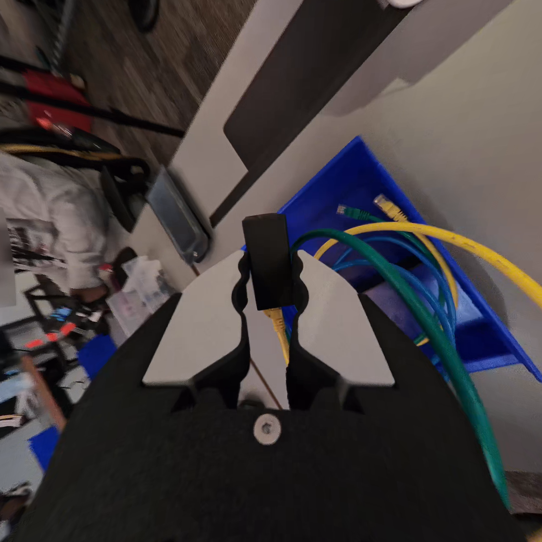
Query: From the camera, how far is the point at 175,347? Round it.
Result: Around 7 cm.
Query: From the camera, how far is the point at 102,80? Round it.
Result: Around 160 cm.
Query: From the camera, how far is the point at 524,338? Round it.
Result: Around 28 cm.
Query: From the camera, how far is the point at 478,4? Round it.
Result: Around 22 cm.
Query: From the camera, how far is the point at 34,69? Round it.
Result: Around 171 cm.
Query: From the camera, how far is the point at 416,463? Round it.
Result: Around 4 cm.
